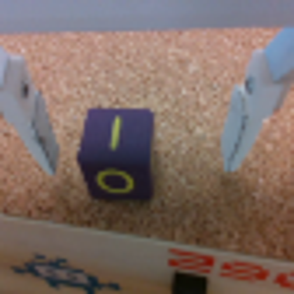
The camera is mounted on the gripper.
| the purple block width, estimated (centimetres) | 3.4 |
| real distance the cork desk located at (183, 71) to the purple block located at (117, 152) (centimetres) | 11.0 |
| camera-to-cork desk distance (centimetres) | 26.1 |
